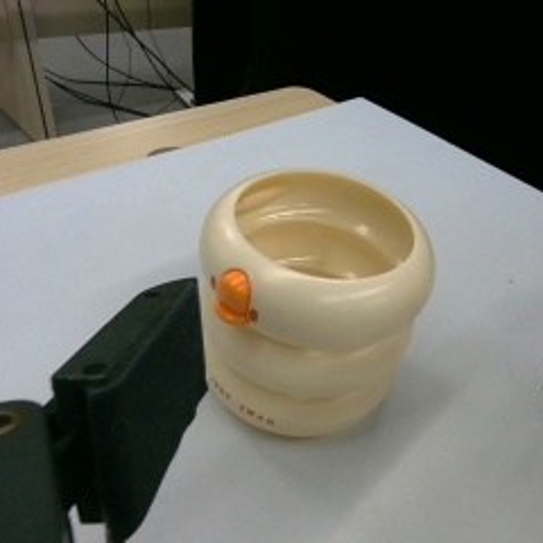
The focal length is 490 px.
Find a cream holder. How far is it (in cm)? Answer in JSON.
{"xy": [317, 254], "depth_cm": 25.0}
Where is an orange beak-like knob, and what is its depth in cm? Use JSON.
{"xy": [231, 286], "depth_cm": 18.0}
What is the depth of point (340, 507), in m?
0.218
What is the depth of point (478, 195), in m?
0.460
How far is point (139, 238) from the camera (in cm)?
32.9
